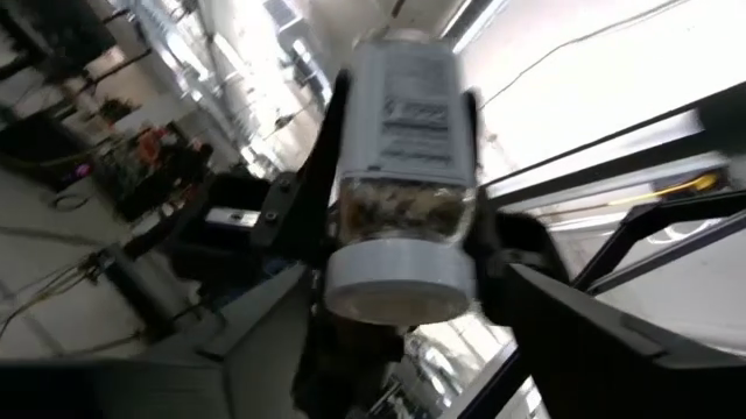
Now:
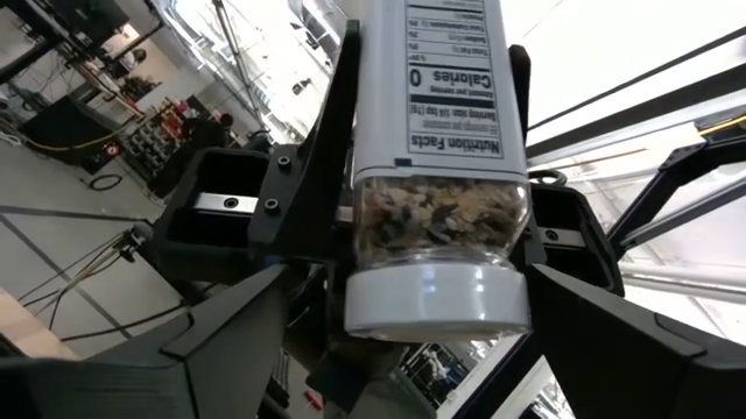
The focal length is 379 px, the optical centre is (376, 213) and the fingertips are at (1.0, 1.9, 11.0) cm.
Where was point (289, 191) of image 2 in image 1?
[286, 204]
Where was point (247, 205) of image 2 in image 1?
[249, 220]
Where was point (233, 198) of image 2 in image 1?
[238, 213]
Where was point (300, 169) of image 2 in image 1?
[296, 187]
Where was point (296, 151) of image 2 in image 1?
[295, 176]
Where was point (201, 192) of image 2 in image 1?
[211, 207]
